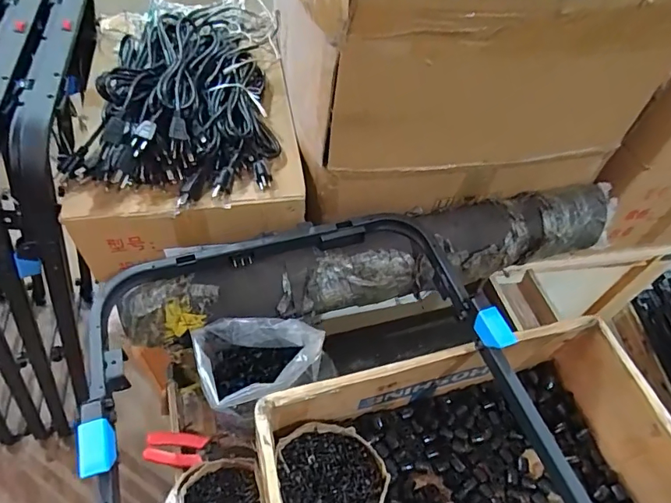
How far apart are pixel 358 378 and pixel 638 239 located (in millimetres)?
746

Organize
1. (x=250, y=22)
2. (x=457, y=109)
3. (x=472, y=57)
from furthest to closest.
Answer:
(x=250, y=22) → (x=457, y=109) → (x=472, y=57)

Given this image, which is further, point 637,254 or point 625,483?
point 637,254

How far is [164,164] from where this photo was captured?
67.1 centimetres

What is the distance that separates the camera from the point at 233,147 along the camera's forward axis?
718 millimetres

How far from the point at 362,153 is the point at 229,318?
31.2 centimetres

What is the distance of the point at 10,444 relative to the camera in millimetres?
1287

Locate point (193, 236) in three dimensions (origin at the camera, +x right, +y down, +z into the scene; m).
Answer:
(-0.216, -0.023, 0.712)

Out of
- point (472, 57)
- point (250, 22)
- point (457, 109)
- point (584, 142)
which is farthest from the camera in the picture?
point (250, 22)

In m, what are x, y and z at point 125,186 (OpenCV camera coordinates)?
(-0.303, -0.094, 0.677)

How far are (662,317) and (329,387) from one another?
138.0 centimetres

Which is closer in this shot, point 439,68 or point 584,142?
point 439,68

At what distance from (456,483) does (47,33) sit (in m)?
0.91

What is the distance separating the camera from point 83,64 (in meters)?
0.93

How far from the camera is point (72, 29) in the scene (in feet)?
2.38

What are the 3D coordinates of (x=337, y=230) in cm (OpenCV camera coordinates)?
(0.2, -3.1, 70.8)

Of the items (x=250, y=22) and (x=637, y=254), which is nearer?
(x=250, y=22)

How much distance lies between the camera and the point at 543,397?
2.474 feet

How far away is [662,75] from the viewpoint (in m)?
0.69

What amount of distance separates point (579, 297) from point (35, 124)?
1.25 meters

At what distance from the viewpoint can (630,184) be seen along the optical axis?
32.97 inches

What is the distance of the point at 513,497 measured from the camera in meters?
0.69

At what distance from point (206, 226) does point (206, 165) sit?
3.54 inches
